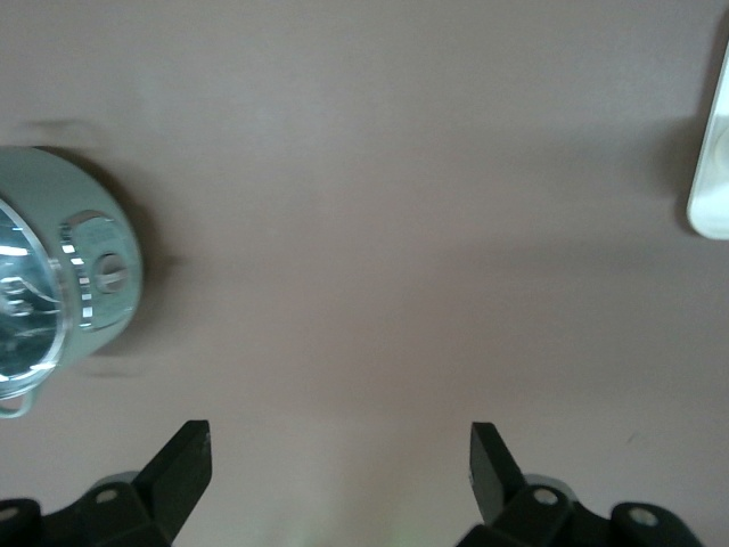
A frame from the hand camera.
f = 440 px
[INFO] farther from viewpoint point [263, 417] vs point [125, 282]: Point [263, 417]
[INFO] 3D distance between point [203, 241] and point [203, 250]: 11 millimeters
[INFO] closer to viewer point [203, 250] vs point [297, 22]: Point [297, 22]
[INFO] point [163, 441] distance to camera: 620 millimeters
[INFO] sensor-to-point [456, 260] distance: 489 millimeters
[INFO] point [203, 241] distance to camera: 515 millimeters
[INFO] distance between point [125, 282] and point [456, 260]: 355 millimeters
